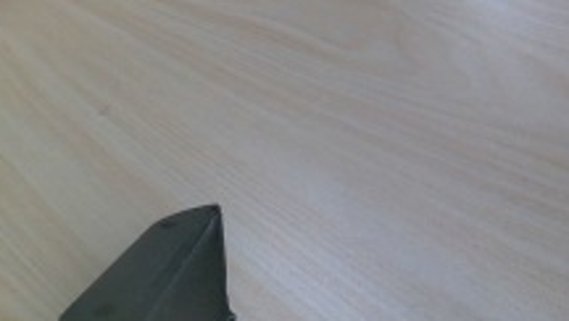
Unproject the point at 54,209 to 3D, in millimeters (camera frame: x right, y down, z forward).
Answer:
(-87, 19, 233)

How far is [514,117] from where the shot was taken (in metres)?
0.183

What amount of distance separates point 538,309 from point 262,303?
0.079 m

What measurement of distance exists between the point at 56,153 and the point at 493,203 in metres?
0.182

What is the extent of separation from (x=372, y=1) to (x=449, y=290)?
0.146 metres

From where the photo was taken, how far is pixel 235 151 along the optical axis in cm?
21.9

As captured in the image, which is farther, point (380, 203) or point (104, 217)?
point (104, 217)

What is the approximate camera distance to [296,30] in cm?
25.8

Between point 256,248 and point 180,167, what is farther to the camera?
point 180,167

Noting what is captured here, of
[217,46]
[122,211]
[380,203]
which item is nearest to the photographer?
[380,203]

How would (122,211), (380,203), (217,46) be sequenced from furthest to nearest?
(217,46)
(122,211)
(380,203)

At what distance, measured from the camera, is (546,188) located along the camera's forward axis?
162 mm

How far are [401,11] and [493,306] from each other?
0.462 feet

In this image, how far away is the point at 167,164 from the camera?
0.746 feet

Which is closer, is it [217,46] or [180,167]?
[180,167]

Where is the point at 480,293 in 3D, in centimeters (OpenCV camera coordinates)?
(5.3, 3.6, 14.7)

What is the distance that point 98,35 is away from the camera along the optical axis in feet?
1.026

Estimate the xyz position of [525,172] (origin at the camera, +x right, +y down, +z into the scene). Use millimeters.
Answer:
(74, 3, 167)

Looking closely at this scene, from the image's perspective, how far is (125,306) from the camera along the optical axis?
7.0 cm

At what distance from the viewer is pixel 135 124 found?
25.1 cm

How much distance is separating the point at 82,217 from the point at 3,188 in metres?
0.051

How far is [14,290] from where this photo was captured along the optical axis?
0.211m
